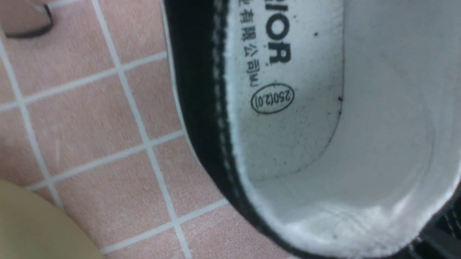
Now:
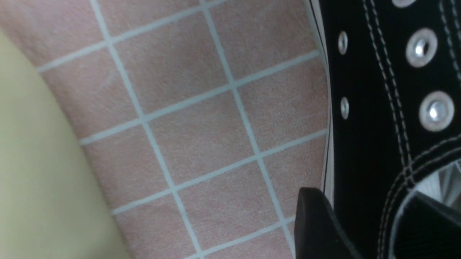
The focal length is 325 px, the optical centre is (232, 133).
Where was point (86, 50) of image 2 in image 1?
[156, 229]
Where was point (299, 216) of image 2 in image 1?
on the gripper
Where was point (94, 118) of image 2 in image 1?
out of view
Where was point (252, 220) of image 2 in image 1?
out of view
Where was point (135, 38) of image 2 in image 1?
[204, 215]
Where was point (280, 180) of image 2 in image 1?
out of view
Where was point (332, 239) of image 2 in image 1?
on the gripper
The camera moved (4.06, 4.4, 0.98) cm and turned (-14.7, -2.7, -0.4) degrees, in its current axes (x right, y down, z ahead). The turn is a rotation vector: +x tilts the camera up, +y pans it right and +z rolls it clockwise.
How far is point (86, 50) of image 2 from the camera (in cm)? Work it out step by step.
In image 1: (156, 229)
Lens distortion: small
With the camera's turn undone = (156, 229) rotated by (14.7, 2.7, 0.4) degrees = (174, 142)
Parallax in y = 142 - 50 = 92 px
Pixels from centre = 142 - 133 = 9 px
Depth = (focal length * move down - pixels from centre * move ahead) / parallax = (325 * 4.4 - 9 * 0.98) / 92 = (1430 - 8.82) / 92 = 1421.18 / 92 = 15.4 cm
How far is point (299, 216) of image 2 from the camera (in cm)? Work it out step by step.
In image 1: it moves with the camera, so can't triangulate
Estimated depth ~ 10.9 cm
